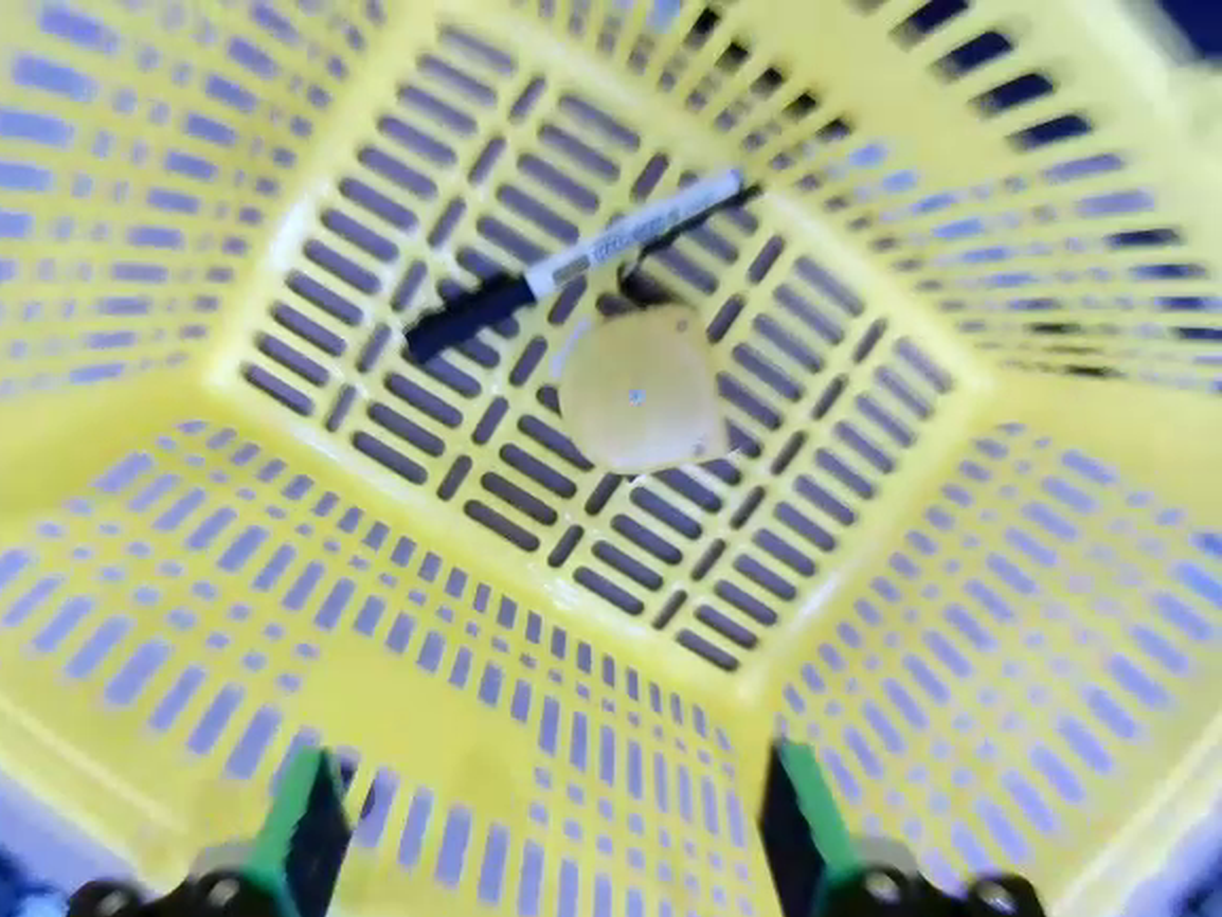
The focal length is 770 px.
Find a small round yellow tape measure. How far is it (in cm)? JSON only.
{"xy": [640, 407], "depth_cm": 27.2}
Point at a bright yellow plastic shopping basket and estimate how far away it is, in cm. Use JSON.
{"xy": [193, 538], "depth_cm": 22.3}
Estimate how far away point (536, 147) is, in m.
0.260
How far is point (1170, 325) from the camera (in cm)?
14.8
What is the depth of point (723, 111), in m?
0.224
